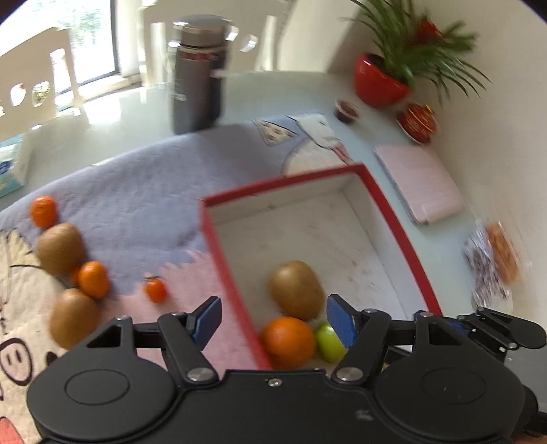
I'd like the distance from the camera to the point at (133, 231).
=> 27.1 cm
Who's closer to the camera, the point at (80, 102) or the point at (321, 177)?
=> the point at (321, 177)
Can you tell how much farther the camera is from the point at (237, 208) than from the point at (115, 412)?
=> 24.9 cm
What's the z-distance of the point at (107, 61) from the camera?
=> 115.4 cm
